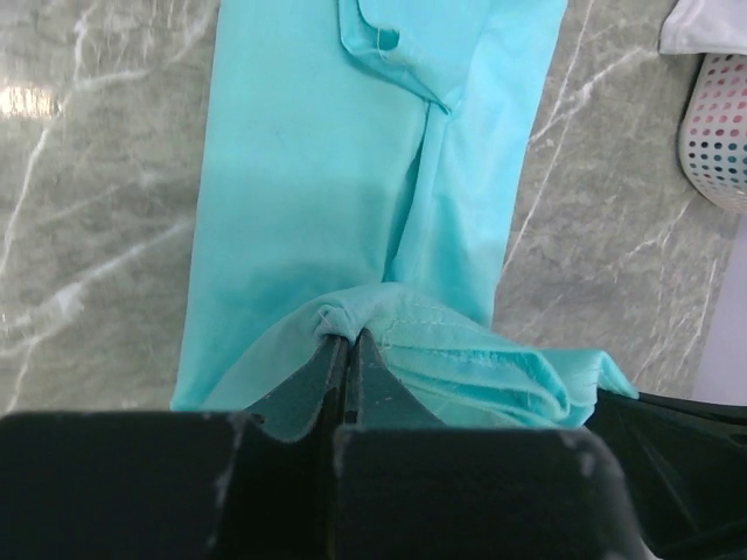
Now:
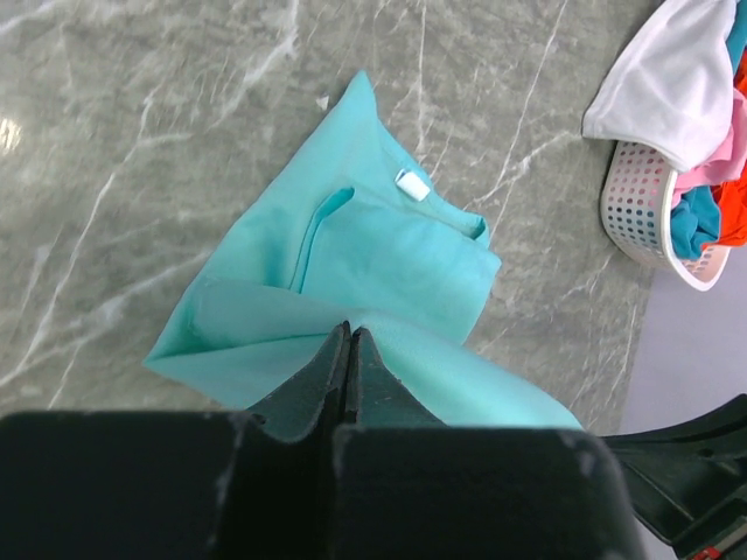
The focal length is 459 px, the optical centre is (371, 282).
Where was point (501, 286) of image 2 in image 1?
[555, 245]
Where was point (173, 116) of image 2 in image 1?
[118, 47]
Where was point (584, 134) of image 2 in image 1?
[661, 50]
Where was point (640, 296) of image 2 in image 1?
[721, 249]
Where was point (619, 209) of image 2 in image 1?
[704, 144]
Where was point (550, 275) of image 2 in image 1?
[614, 230]
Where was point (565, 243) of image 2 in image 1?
[634, 189]
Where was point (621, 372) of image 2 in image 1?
[695, 337]
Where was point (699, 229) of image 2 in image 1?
out of view
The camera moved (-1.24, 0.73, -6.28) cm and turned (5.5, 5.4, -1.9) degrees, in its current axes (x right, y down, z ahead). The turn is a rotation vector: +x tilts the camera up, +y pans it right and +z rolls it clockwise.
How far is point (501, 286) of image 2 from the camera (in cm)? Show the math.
In image 1: (555, 245)
Lens distortion: small
Without the rotation = (555, 245) rotated by (-5.5, -5.4, 1.9) degrees = (506, 295)
Parallax in y = 295 - 286 = 9 px, too small to triangulate
Depth by eye: about 46.1 cm
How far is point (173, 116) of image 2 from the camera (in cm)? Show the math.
In image 1: (118, 47)
Lens distortion: small
Without the rotation = (118, 47) rotated by (-5.5, -5.4, 1.9) degrees = (79, 80)
Parallax in x = 79 - 173 = -94 px
Pixels from centre = 79 - 371 = -292 px
Depth = (focal length * move right - pixels from centre * move ahead) / parallax = (459 * (-1.24) - (-292) * (-6.28)) / (-94) = (-569.16 - 1833.76) / (-94) = -2402.92 / (-94) = 25.6 cm
